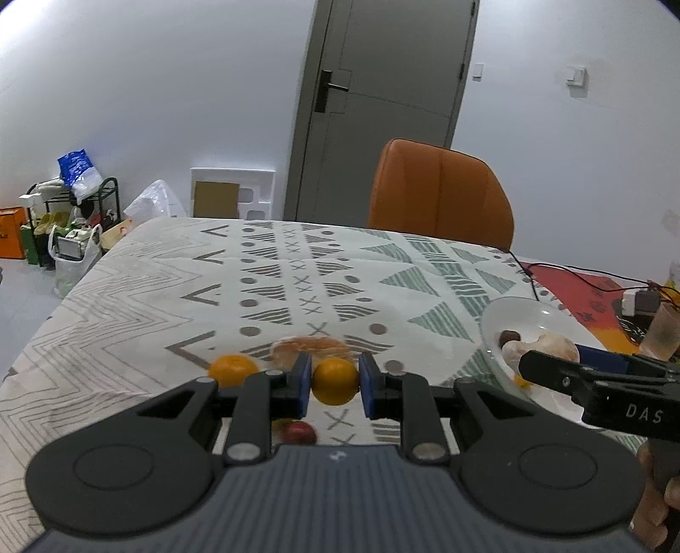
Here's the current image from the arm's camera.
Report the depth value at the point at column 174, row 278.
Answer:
32.6 cm
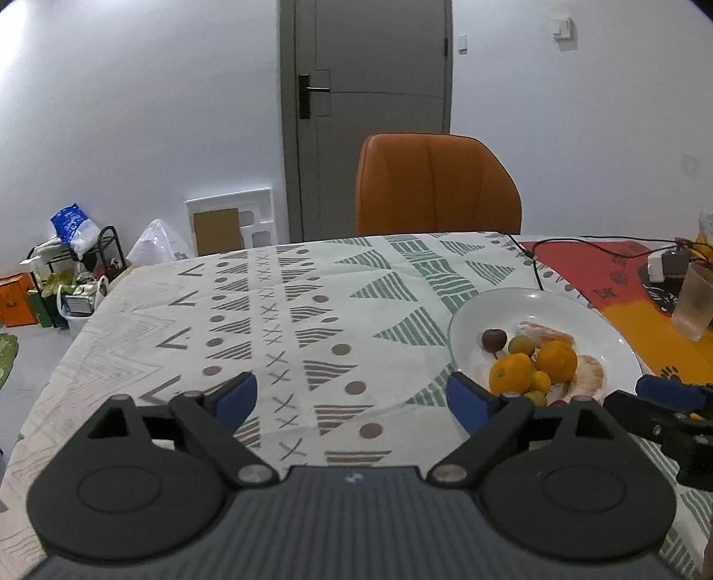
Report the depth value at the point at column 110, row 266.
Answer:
144.5 cm
